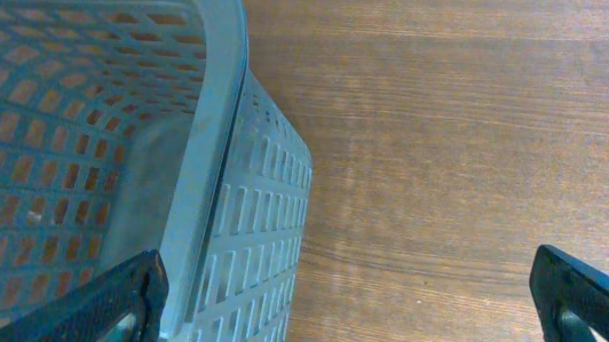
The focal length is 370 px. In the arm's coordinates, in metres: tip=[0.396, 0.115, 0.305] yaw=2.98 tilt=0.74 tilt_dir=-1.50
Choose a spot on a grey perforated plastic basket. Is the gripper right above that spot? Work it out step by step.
Grey perforated plastic basket: at (125, 95)
Where the gripper would land: (413, 243)
Gap right in the picture ≈ -0.287 m
Gap up in the picture ≈ 0.148 m
Picture right, in the arm's axes = (cos(yaw), sin(yaw)) = (cos(2.98), sin(2.98)) = (-0.987, 0.161)
Picture up, in the arm's axes = (-sin(yaw), cos(yaw)) = (-0.161, -0.987)
Move = gap right × picture right + gap up × picture up = -0.287 × (-0.987, 0.161) + 0.148 × (-0.161, -0.987) = (0.259, -0.192) m
New position = tip + move = (0.396, 0.115) + (0.259, -0.192) = (0.655, -0.077) m
Distance to move = √(0.259² + (-0.192)²) = 0.322 m
Lined up (within 0.02 m)? 0.322 ≥ 0.02, so no
